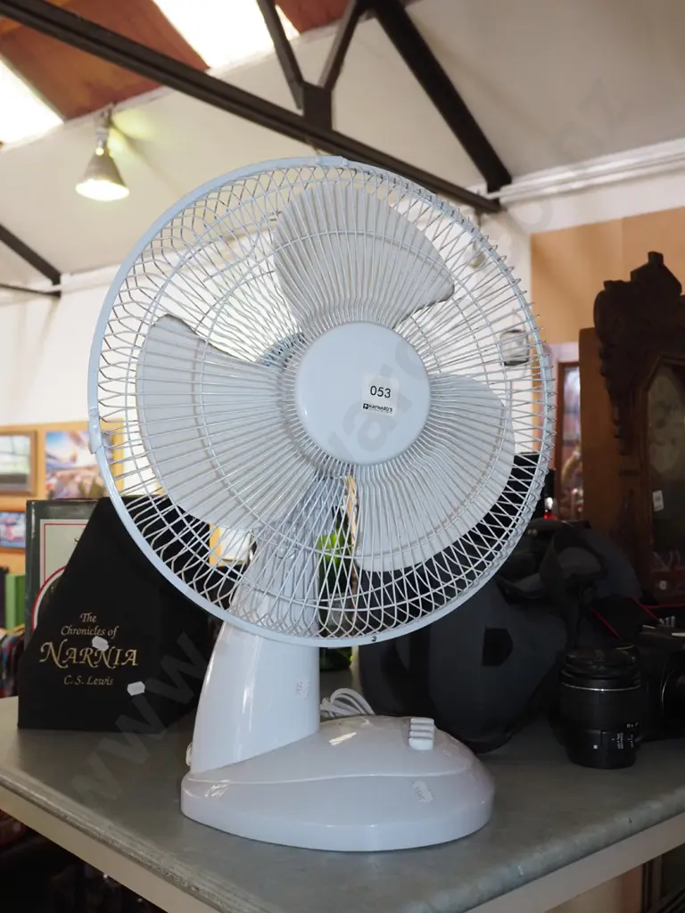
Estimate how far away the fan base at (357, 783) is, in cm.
69.0
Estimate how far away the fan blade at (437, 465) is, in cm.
64.2
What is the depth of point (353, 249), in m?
0.623
